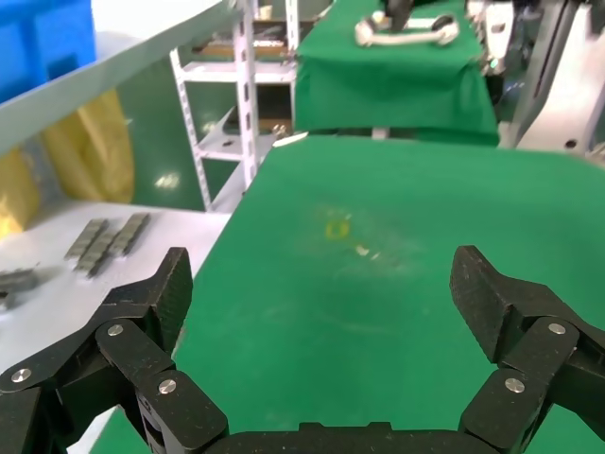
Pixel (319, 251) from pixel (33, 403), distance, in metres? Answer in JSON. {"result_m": 0.455}
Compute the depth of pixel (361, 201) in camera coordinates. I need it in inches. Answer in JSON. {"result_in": 24.3}
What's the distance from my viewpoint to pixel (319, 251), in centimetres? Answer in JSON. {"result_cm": 53.1}
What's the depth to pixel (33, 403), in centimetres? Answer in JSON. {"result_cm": 8.2}
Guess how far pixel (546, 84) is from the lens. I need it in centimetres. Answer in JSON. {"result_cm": 152.6}
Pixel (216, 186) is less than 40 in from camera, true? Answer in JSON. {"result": false}
